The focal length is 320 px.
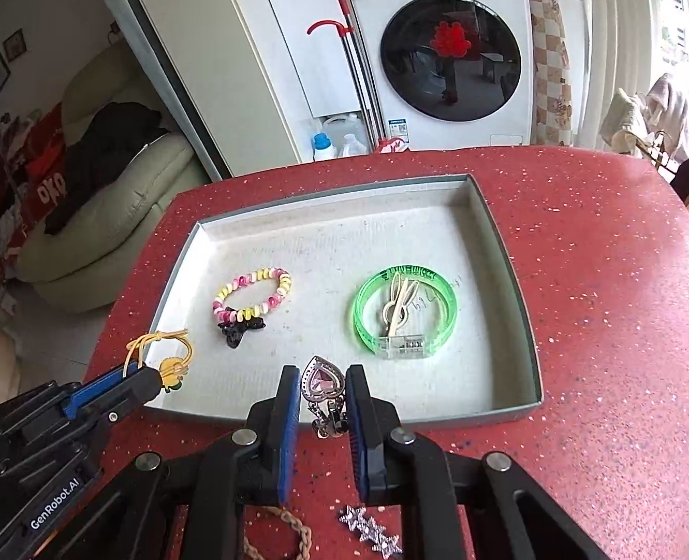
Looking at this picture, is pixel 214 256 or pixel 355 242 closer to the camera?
pixel 355 242

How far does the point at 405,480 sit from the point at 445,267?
20.8 cm

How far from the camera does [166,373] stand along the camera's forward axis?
0.174 m

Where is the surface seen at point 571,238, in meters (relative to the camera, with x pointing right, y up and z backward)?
(0.214, 0.042, -0.242)

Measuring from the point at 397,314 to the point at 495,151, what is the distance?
266mm

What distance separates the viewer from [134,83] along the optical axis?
3.064 feet

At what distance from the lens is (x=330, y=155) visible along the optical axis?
3.621 feet

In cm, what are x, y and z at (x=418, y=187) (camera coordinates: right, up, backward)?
(7.0, 8.6, -28.4)

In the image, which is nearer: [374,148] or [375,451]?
[375,451]

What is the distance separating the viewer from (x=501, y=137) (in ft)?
3.437

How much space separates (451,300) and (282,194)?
0.255 meters

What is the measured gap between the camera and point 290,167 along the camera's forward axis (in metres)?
0.412

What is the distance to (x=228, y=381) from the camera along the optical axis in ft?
0.757

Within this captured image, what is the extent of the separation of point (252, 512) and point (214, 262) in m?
0.251

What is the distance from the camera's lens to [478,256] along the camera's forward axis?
25.0 centimetres

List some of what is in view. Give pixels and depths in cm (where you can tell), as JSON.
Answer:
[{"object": "black clip", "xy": [238, 330], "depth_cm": 24.7}, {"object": "pink-and-yellow bead bracelet", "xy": [252, 295]}, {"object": "pale hairpin", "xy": [396, 305], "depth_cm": 23.2}, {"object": "braided band", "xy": [280, 544]}, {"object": "red table", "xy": [614, 357]}, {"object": "heart pendant", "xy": [324, 383], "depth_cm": 12.0}]

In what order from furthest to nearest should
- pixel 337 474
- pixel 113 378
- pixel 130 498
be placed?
1. pixel 337 474
2. pixel 113 378
3. pixel 130 498

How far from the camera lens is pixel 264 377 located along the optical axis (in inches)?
8.88
